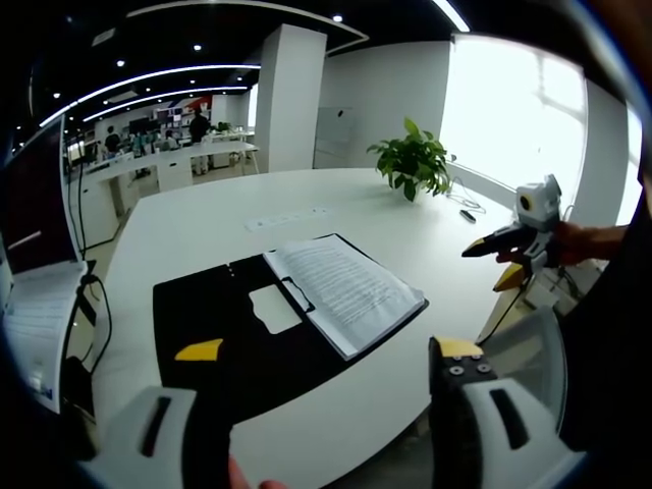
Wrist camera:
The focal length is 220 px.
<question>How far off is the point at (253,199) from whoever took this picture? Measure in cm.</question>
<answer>77.9 cm</answer>
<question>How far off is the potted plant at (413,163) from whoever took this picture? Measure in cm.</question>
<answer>83.4 cm</answer>
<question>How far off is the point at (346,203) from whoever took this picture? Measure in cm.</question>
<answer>82.8 cm</answer>
